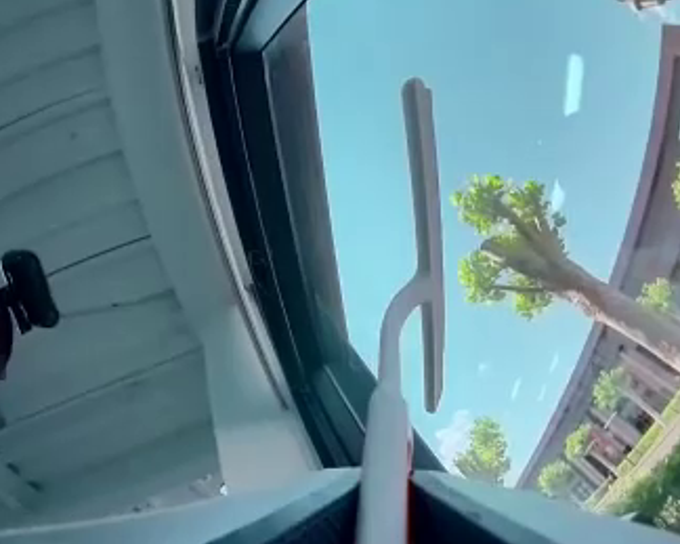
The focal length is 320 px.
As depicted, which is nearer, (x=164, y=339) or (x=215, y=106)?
(x=215, y=106)

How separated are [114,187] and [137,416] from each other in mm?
1331

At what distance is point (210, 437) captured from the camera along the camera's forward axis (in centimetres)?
192.8

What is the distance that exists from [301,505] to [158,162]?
1.395 meters

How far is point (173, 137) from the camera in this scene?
111.4cm

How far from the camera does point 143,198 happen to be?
126.1 centimetres

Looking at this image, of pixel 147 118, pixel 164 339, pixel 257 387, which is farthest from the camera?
pixel 164 339

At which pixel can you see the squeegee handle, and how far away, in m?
(372, 486), 0.088 m

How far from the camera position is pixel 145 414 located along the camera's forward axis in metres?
1.734

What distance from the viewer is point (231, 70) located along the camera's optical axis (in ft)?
1.550

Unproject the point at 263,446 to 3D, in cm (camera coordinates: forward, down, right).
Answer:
(71.6, 42.3, -20.1)

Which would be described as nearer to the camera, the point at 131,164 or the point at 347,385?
the point at 347,385

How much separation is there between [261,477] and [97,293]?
132.6 cm

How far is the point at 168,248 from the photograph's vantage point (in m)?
1.350

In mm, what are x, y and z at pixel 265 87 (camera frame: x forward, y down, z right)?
(524, -319, -134)

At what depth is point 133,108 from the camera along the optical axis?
3.580ft

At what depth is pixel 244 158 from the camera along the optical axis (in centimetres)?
53.8

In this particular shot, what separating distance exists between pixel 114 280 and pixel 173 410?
897 mm
